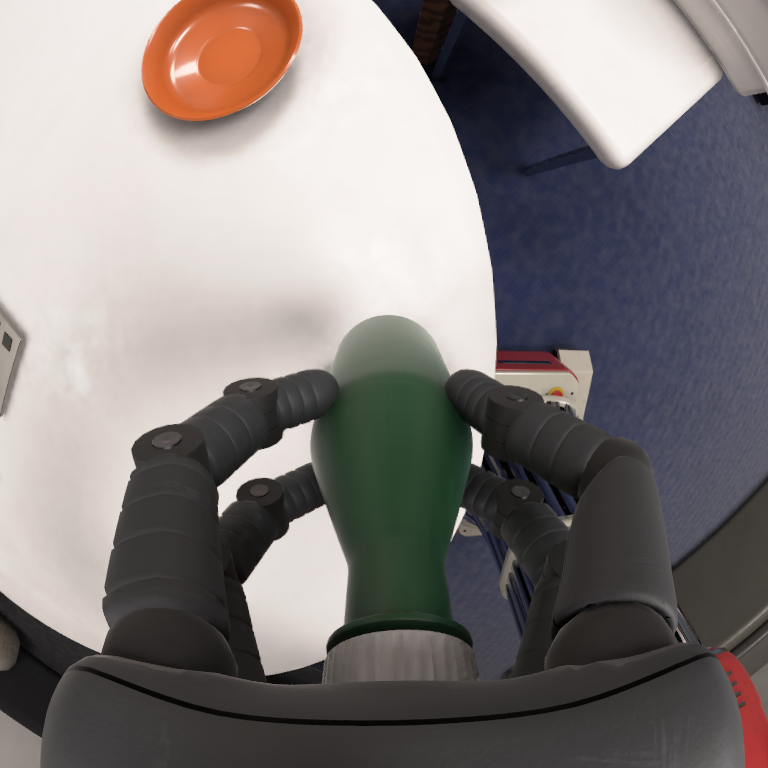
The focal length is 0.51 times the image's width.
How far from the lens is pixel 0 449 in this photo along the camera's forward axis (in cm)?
36.1

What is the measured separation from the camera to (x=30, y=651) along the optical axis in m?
1.22

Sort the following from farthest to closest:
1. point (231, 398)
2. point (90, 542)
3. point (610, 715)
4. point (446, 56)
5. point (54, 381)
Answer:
point (446, 56) → point (90, 542) → point (54, 381) → point (231, 398) → point (610, 715)

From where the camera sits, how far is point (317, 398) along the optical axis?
4.57 inches

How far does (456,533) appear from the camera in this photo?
1.40 m

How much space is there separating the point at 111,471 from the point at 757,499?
2.61 m

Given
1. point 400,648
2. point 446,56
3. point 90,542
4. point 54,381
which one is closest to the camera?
point 400,648

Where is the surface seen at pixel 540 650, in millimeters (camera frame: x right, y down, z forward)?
(34, 58, 68)

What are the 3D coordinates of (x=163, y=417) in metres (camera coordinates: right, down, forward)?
(-0.216, 0.033, 0.342)

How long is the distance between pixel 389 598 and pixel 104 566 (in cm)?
60.6

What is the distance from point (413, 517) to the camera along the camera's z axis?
0.08 m

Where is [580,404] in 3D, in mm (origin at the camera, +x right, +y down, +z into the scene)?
(576, 60, 1053)

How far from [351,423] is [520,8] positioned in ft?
2.33

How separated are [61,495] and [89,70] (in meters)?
0.50

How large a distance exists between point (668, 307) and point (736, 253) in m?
0.42

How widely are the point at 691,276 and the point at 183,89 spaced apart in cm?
146.4

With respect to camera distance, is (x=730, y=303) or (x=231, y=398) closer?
(x=231, y=398)

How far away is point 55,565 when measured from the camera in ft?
1.47

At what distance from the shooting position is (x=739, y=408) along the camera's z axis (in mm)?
1234

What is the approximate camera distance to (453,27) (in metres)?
0.54

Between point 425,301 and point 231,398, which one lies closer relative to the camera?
point 231,398

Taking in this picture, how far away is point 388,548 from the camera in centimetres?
7.6

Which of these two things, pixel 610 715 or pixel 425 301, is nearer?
pixel 610 715
